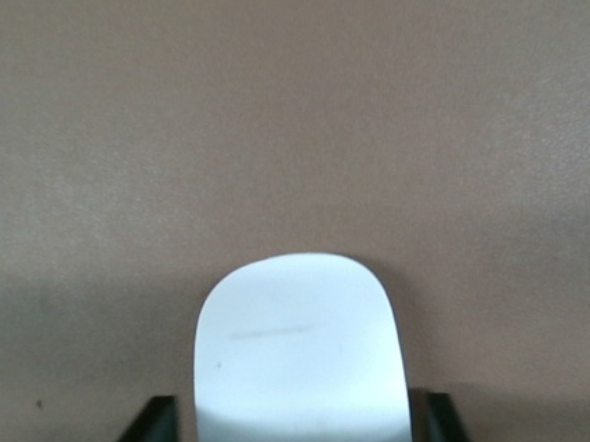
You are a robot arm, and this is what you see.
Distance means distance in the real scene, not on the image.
Between the spot at pixel (386, 358) and the spot at pixel (401, 362), what's the distance? Tell me briefly.

About 4 mm, straight-line.

what depth is the spot at pixel (227, 24) at
Tell me briefly.

Close to 157 mm.

Please report the distance between the lens and the spot at pixel (353, 152). Tell me briefly.

152 mm from the camera.

The spot at pixel (386, 358) — depth? Tell me briefly.

The depth is 143 mm.

what is distance of the spot at pixel (401, 362) to the camera
Tell me briefly.

Its depth is about 142 mm.

Please report the distance between the lens and the spot at pixel (194, 40). Tell me briefly.

The camera is 159 mm from the spot at pixel (194, 40).

What is the depth value of the spot at pixel (507, 131)? Tell me briefly.

145 mm.

